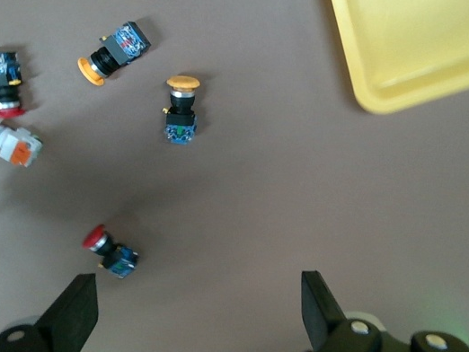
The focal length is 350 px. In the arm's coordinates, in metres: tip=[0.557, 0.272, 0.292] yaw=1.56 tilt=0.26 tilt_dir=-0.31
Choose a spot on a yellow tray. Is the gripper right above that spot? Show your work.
Yellow tray: pixel (420, 0)
Going straight down, the gripper lands at: (229, 117)
Offset right in the image ≈ 0.211 m
Offset up in the image ≈ 0.135 m
Image right, in the arm's axes = (cos(yaw), sin(yaw)) = (cos(1.56), sin(1.56)) = (0.011, 1.000)
Image up, in the arm's axes = (-sin(yaw), cos(yaw)) = (-1.000, 0.011)
Move = offset right · image right + offset up · image up = 0.211 · (0.011, 1.000) + 0.135 · (-1.000, 0.011) = (-0.133, 0.212) m
Target = tip + move = (0.557, 0.272) + (-0.133, 0.212) = (0.424, 0.484) m
Length of the move = √((-0.133)² + 0.212²) = 0.250 m
Lined up (within 0.02 m)? 0.250 ≥ 0.02, so no
